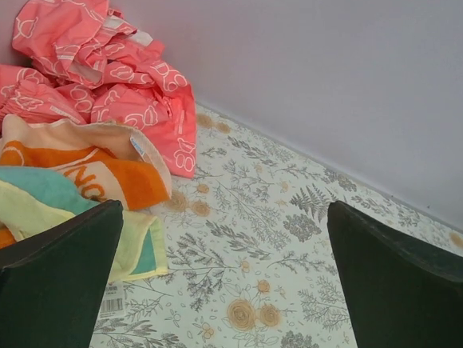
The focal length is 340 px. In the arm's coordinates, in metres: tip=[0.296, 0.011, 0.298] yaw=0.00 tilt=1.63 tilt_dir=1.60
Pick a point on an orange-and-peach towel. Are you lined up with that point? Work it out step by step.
Orange-and-peach towel: at (77, 169)
Going straight down, the gripper lands: below the picture
Offset right in the picture ≈ -0.093 m
Offset up in the picture ≈ 0.184 m
Picture right, in the arm's axes = (cos(yaw), sin(yaw)) = (cos(0.00), sin(0.00)) = (1.000, 0.000)
Picture up, in the arm's axes = (-sin(yaw), cos(yaw)) = (0.000, 1.000)
Move = offset right × picture right + offset up × picture up = -0.093 × (1.000, 0.000) + 0.184 × (0.000, 1.000) = (-0.093, 0.184) m
Target = tip + move = (0.296, 0.011) + (-0.093, 0.184) = (0.203, 0.195) m
Length of the move = √((-0.093)² + 0.184²) = 0.206 m
Lined up (within 0.02 m)? 0.206 ≥ 0.02, so no
